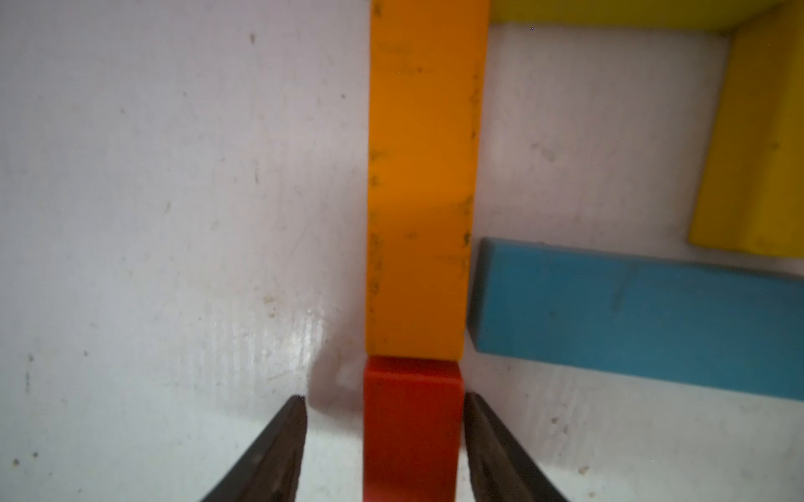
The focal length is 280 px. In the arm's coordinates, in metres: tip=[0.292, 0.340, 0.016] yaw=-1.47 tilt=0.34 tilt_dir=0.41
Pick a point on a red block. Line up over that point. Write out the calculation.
Red block: pixel (411, 429)
Where the gripper would land: (394, 411)
Gap right in the image ≈ 0.006 m
Gap up in the image ≈ 0.002 m
Image right, in the arm's axes = (cos(yaw), sin(yaw)) = (cos(-1.47), sin(-1.47)) = (0.101, -0.995)
Image up, in the arm's axes = (-sin(yaw), cos(yaw)) = (0.995, 0.101)
Move = gap right × image right + gap up × image up = 0.006 × (0.101, -0.995) + 0.002 × (0.995, 0.101) = (0.003, -0.006) m
Target = tip + move = (0.292, 0.340) + (0.003, -0.006) = (0.295, 0.334) m
Distance to move = √(0.003² + (-0.006)²) = 0.007 m
Lined up to begin with (within 0.02 m)? 0.007 < 0.02, so yes
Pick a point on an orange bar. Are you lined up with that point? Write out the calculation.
Orange bar: pixel (419, 174)
Where the gripper would land: (394, 411)
Gap right in the image ≈ 0.007 m
Gap up in the image ≈ 0.072 m
Image right, in the arm's axes = (cos(yaw), sin(yaw)) = (cos(-1.47), sin(-1.47)) = (0.101, -0.995)
Image up, in the arm's axes = (-sin(yaw), cos(yaw)) = (0.995, 0.101)
Move = gap right × image right + gap up × image up = 0.007 × (0.101, -0.995) + 0.072 × (0.995, 0.101) = (0.072, 0.000) m
Target = tip + move = (0.292, 0.340) + (0.072, 0.000) = (0.364, 0.340) m
Distance to move = √(0.072² + 0.000²) = 0.072 m
Lined up (within 0.02 m)? 0.072 ≥ 0.02, so no
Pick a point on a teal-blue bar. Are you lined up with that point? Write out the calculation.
Teal-blue bar: pixel (631, 312)
Where the gripper would land: (394, 411)
Gap right in the image ≈ 0.064 m
Gap up in the image ≈ 0.039 m
Image right, in the arm's axes = (cos(yaw), sin(yaw)) = (cos(-1.47), sin(-1.47)) = (0.101, -0.995)
Image up, in the arm's axes = (-sin(yaw), cos(yaw)) = (0.995, 0.101)
Move = gap right × image right + gap up × image up = 0.064 × (0.101, -0.995) + 0.039 × (0.995, 0.101) = (0.045, -0.060) m
Target = tip + move = (0.292, 0.340) + (0.045, -0.060) = (0.337, 0.280) m
Distance to move = √(0.045² + (-0.060)²) = 0.075 m
Lined up (within 0.02 m)? 0.075 ≥ 0.02, so no
